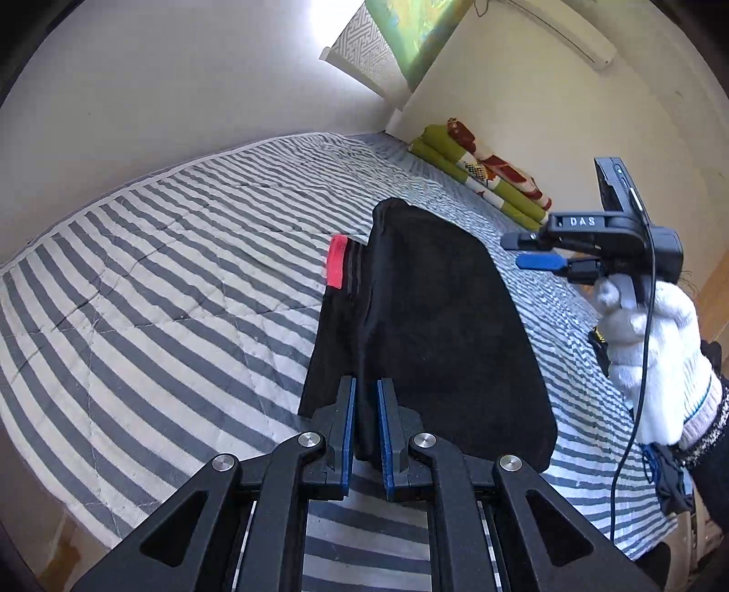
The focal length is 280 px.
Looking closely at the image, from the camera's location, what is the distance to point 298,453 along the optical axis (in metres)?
0.067

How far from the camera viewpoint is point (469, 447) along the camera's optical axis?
0.143 m

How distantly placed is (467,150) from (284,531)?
165.9 centimetres

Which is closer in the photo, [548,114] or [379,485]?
[379,485]

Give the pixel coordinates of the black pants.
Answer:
(438, 328)

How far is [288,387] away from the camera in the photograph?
153 mm

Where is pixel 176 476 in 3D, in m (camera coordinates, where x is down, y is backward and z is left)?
(0.077, -0.089, 0.087)

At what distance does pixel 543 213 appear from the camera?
4.577 ft

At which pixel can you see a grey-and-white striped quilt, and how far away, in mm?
[182, 273], 172 mm

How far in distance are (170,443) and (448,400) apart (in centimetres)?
15.5

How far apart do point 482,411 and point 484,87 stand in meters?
2.039

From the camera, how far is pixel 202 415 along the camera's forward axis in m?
0.117

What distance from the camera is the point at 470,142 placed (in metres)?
1.260

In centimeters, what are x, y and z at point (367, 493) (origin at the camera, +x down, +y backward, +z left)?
(9.8, -12.4, -0.1)

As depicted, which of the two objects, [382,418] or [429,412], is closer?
[382,418]

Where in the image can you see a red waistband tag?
(336,267)

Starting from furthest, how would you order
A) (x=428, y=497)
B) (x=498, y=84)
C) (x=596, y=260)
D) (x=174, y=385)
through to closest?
(x=498, y=84), (x=596, y=260), (x=174, y=385), (x=428, y=497)

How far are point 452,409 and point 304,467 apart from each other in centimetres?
11.4

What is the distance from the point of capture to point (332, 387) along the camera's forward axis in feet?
0.491

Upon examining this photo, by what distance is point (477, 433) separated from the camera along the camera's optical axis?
15.0cm
